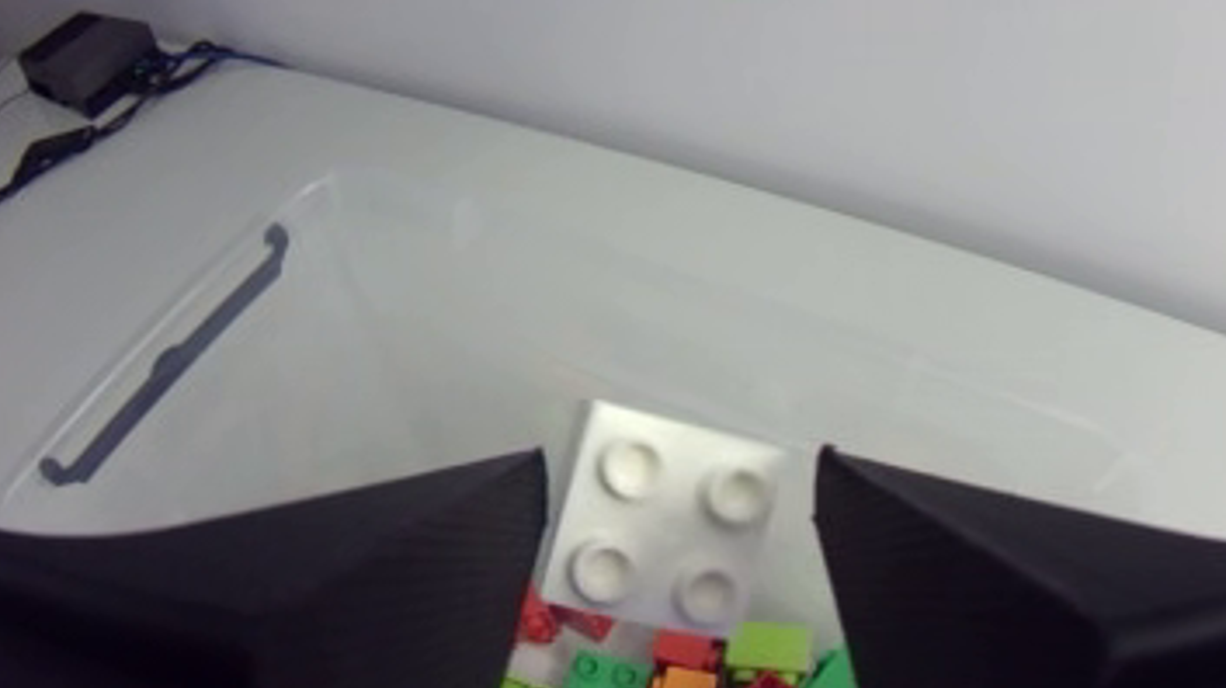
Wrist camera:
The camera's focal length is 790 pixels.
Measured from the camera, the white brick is 12.2 centimeters away.
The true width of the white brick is 3.3 centimeters.
